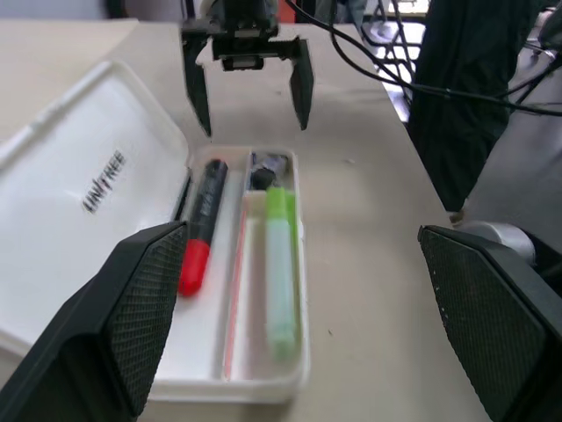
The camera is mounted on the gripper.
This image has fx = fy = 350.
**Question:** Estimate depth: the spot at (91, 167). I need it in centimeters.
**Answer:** It's roughly 18.9 centimeters from the lens.

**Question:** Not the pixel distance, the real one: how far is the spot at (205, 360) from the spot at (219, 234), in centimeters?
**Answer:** I get 8.6 centimeters.

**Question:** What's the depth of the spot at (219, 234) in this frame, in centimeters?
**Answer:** I'd say 23.2 centimeters.

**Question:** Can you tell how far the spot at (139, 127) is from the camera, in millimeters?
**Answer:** I'd estimate 241 millimeters.

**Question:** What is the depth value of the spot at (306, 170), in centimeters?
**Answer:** It's roughly 29.2 centimeters from the lens.

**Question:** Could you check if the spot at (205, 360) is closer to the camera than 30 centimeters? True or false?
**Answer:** true

